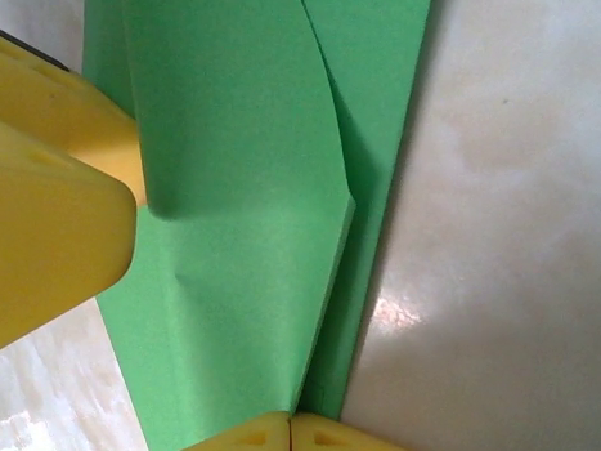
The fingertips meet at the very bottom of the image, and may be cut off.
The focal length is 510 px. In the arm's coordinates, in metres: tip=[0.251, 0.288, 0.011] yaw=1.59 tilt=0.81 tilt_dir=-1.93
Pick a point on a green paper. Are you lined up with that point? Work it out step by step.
Green paper: pixel (212, 316)
Spot straight below the gripper: (296, 434)
Gap right in the picture: about -0.017 m
Gap up in the picture: about 0.020 m
Picture right, in the arm's axes = (cos(yaw), sin(yaw)) = (cos(1.59), sin(1.59)) = (-0.019, 1.000)
Picture up, in the arm's axes = (-sin(yaw), cos(yaw)) = (-1.000, -0.019)
Move = gap right * picture right + gap up * picture up = -0.017 * (-0.019, 1.000) + 0.020 * (-1.000, -0.019) = (-0.020, -0.017) m
Target = tip + move = (0.251, 0.288) + (-0.020, -0.017) = (0.231, 0.271) m
Distance to move = sqrt((-0.020)^2 + (-0.017)^2) = 0.026 m
Lined up (within 0.02 m)? 0.026 >= 0.02, so no
